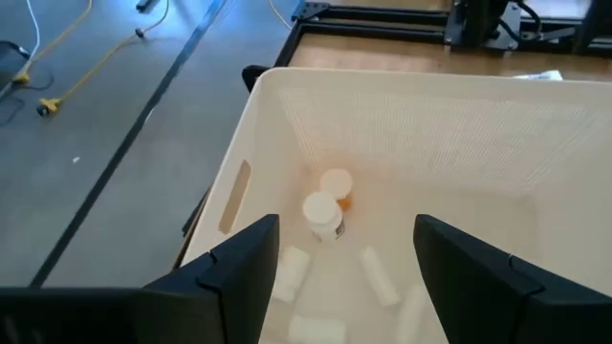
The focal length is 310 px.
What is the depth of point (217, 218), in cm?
31.5
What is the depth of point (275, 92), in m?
0.382
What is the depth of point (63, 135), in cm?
181.8
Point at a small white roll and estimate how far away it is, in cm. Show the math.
Position in the image: (379, 280)
Opposite edges: (363, 250), (392, 304)
Apparent size = sqrt((392 - 363)^2 + (304 - 250)^2) = 61 px
Real size: about 7.9 cm
Distance from the camera = focal length * real size / apparent size = 310 * 7.9 / 61 = 40.1 cm
